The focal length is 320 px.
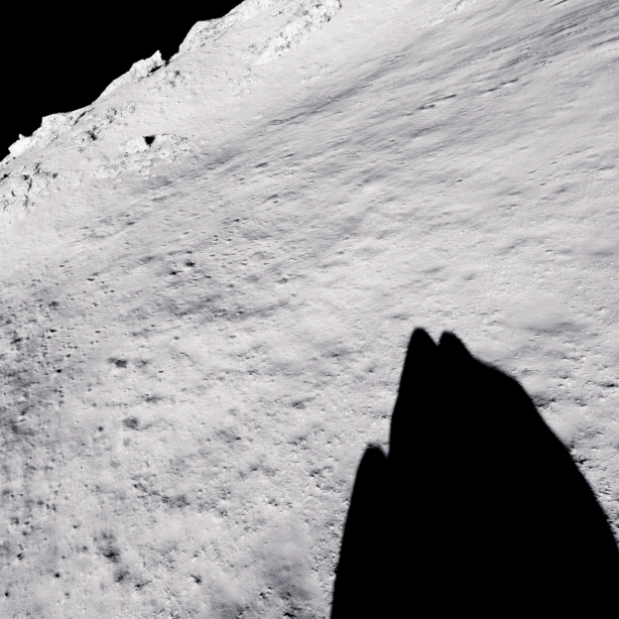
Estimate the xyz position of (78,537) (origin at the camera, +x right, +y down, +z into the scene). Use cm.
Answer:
(-656, 649, 906)

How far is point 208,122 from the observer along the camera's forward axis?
35624 mm

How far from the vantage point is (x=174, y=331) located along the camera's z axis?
1400 cm

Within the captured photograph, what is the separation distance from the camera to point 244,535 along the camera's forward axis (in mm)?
7586

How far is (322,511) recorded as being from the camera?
731 centimetres

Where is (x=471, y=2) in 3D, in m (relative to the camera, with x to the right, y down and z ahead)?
(14.75, -27.96, 29.81)

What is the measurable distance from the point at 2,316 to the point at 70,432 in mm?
16190

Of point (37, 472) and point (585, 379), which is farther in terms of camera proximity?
point (37, 472)

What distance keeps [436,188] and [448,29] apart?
25.6 metres

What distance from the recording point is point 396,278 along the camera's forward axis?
37.0 ft

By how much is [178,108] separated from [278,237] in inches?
1327

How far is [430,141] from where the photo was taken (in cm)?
1569

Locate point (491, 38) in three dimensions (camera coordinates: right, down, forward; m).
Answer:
(12.37, -18.39, 22.21)

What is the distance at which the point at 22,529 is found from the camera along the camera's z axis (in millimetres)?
9787

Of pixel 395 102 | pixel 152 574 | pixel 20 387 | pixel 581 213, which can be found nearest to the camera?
pixel 152 574

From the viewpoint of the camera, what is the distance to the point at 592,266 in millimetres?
8300

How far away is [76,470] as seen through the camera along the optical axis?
10.7 m

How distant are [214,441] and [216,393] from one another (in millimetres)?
1682

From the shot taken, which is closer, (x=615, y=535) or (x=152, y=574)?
(x=615, y=535)

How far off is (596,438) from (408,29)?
1576 inches

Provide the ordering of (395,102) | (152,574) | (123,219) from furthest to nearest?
(123,219) > (395,102) > (152,574)

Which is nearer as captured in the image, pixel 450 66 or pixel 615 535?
pixel 615 535

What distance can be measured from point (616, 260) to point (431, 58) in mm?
24417
